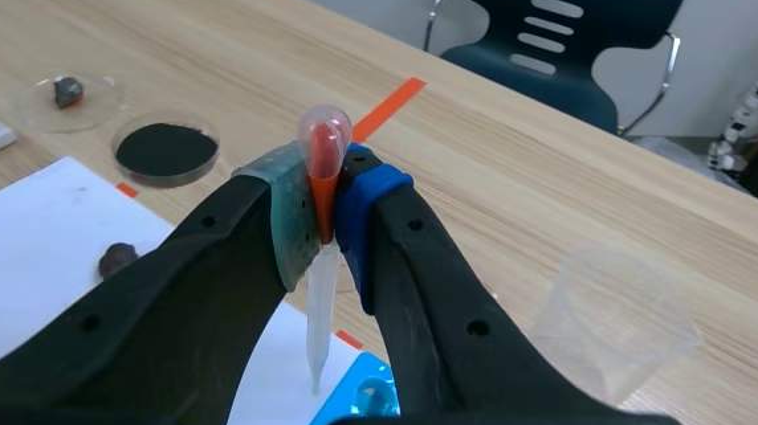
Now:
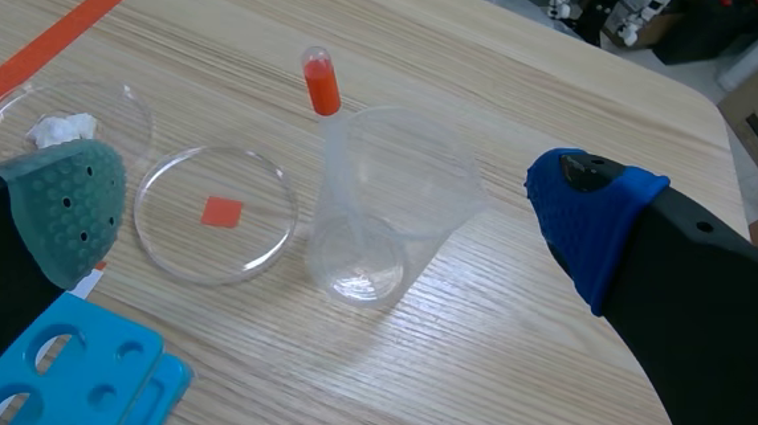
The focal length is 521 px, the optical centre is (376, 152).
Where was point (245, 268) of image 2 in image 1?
hidden
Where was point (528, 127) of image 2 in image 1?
[712, 280]
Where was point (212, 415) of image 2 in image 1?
out of view
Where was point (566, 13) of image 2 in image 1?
[729, 165]
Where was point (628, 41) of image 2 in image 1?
out of view
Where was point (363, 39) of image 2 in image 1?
[554, 184]
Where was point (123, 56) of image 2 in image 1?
hidden
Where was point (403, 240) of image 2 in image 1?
[624, 360]
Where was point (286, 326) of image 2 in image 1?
out of view
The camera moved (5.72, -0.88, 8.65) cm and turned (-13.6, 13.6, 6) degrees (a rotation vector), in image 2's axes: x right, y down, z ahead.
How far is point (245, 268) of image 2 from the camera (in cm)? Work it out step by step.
Same point in image 1: hidden, so can't triangulate
Depth by eye ≈ 29.2 cm
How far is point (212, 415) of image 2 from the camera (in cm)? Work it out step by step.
Same point in image 1: out of view, so can't triangulate
Depth by eye ≈ 24.5 cm
